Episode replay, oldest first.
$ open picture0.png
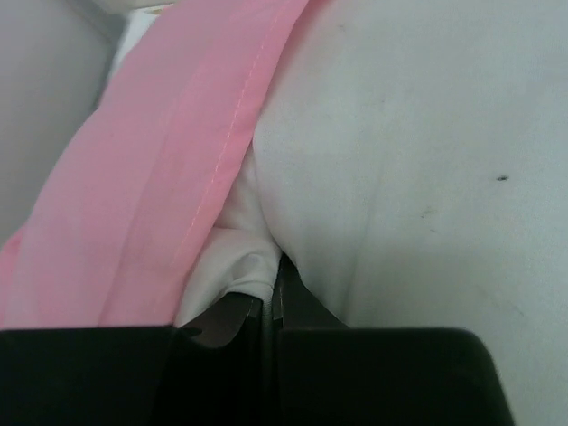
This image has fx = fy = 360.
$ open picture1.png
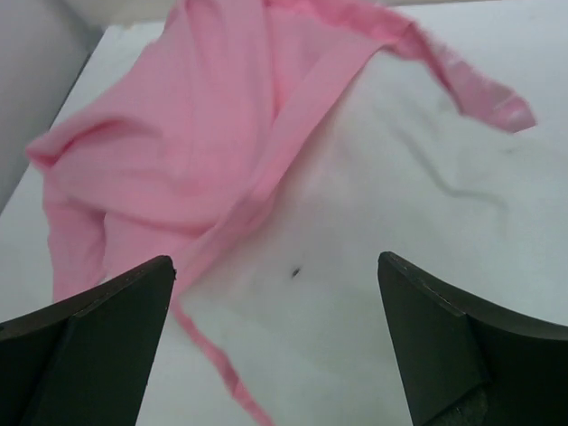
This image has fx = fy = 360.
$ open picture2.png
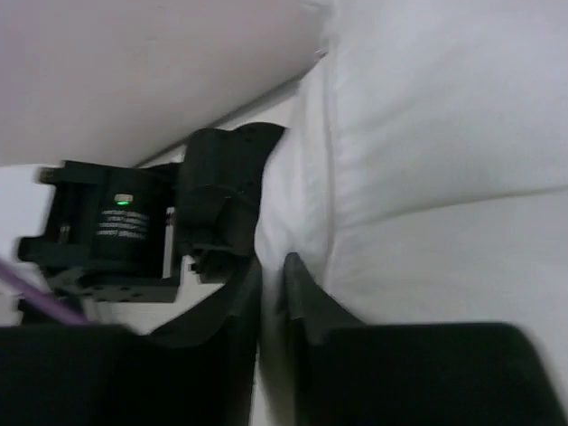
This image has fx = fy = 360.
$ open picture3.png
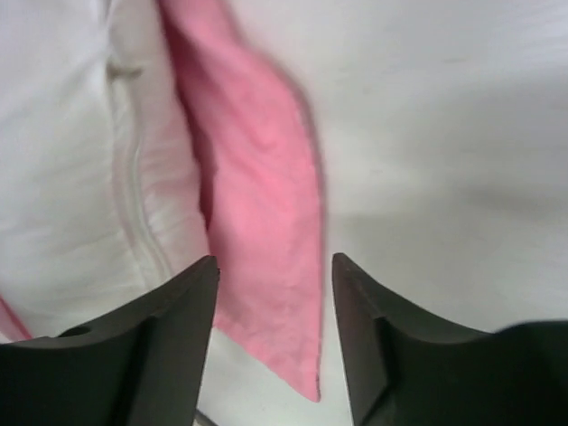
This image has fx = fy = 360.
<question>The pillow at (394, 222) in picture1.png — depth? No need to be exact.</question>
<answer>Roughly 382mm from the viewpoint.</answer>
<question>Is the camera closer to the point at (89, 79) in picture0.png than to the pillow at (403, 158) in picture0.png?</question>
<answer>no</answer>
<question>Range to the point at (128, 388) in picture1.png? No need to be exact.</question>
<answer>Its depth is about 108mm.</answer>
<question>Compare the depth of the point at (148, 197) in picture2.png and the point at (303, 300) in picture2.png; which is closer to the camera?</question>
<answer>The point at (303, 300) in picture2.png is nearer the lens.</answer>
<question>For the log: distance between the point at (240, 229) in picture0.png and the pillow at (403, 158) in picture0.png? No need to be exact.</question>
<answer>Approximately 58mm.</answer>
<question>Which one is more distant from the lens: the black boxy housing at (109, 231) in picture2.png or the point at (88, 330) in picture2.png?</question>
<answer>The black boxy housing at (109, 231) in picture2.png, I'd say.</answer>
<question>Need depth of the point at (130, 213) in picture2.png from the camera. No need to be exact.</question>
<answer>Depth: 205mm.</answer>
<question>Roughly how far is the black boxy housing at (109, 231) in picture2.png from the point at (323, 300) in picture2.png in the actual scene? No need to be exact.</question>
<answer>148mm</answer>
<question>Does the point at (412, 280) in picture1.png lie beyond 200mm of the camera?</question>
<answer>no</answer>
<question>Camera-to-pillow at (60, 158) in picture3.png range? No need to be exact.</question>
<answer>Estimated at 219mm.</answer>
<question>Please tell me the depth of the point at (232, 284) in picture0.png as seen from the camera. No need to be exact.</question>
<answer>It's about 110mm away.</answer>
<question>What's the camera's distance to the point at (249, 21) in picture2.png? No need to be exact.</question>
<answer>Around 627mm.</answer>
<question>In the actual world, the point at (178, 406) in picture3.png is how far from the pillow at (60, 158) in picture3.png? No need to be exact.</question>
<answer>Looks like 185mm.</answer>
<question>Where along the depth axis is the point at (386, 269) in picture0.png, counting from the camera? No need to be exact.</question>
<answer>110mm.</answer>
